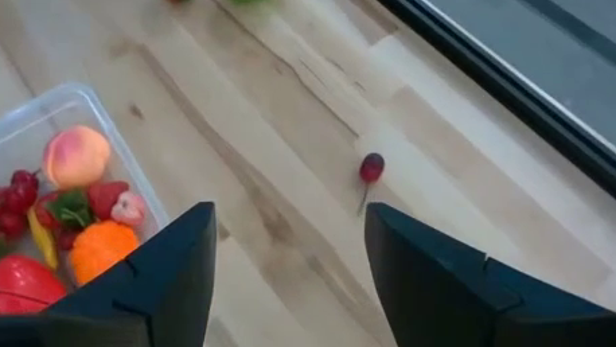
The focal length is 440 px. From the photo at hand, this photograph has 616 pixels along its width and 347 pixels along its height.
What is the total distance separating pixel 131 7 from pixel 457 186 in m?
0.377

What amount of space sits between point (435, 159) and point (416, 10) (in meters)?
0.163

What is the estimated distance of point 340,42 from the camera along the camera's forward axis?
0.444m

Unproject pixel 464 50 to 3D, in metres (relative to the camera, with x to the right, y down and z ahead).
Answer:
(0.150, -0.120, 0.435)

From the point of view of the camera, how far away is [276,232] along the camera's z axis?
365 millimetres

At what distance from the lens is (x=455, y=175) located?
39.4 centimetres

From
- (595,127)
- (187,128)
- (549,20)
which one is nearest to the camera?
(187,128)

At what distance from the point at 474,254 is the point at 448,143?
341 millimetres

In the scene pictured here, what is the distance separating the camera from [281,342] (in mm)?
332

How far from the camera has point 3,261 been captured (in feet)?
0.965

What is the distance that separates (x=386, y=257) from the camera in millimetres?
97

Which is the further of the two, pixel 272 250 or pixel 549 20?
pixel 549 20

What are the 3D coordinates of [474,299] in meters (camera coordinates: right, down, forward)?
(0.024, 0.018, 0.068)

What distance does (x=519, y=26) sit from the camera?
5.117 feet

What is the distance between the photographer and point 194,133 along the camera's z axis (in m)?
0.396

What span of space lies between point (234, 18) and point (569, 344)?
0.452 metres

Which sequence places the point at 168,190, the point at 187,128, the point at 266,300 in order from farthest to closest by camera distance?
the point at 187,128 → the point at 168,190 → the point at 266,300

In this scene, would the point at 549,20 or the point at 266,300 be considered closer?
the point at 266,300

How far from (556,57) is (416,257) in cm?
168.5

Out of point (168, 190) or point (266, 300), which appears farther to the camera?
point (168, 190)

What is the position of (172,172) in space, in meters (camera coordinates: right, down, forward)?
(-0.120, -0.001, 0.379)

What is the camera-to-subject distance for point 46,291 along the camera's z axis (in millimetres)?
296

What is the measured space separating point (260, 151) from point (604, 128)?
4.528 ft
